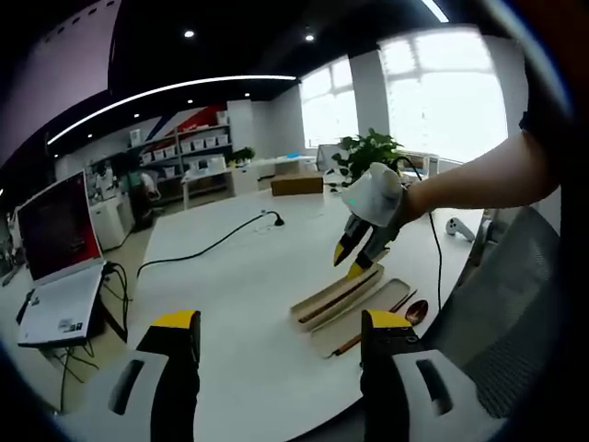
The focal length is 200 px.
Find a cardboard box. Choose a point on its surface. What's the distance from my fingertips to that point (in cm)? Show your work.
Where the fingertips would meet: pixel (283, 298), depth: about 12.4 cm
Cardboard box: pixel (301, 183), depth: about 109.8 cm
Ahead = object depth - fingertip depth = 109.8 - 12.4 = 97.4 cm
Right of the fingertips: about 8.4 cm
Down from the fingertips: about -27.8 cm
Total distance = sqrt(ahead^2 + right^2 + down^2) = sqrt(97.4^2 + 8.4^2 + (-27.8)^2) = 101.6 cm
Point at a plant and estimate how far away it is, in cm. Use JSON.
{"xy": [375, 147], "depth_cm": 95.6}
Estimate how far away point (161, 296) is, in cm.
40.1
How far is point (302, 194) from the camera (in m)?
1.106
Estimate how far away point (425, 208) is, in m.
0.233
